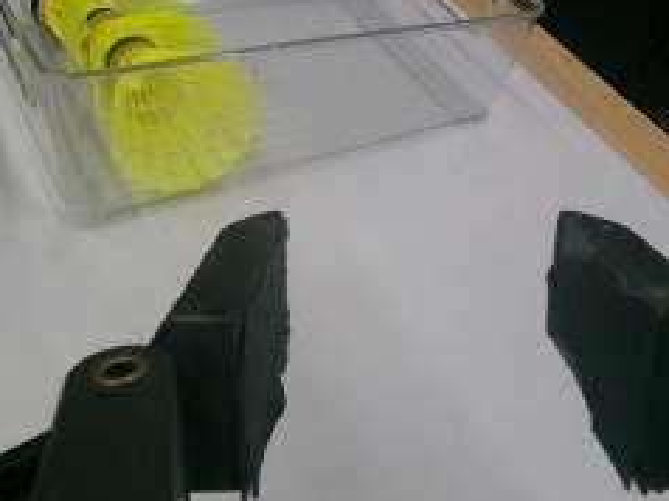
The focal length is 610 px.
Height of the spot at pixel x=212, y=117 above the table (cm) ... 4.6
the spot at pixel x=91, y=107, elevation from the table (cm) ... 6.2
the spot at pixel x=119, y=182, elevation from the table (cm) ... 1.9
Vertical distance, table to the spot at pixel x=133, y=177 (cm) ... 2.0
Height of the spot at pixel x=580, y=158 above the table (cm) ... 0.0
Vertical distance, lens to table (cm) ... 21.5
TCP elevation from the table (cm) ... 13.2
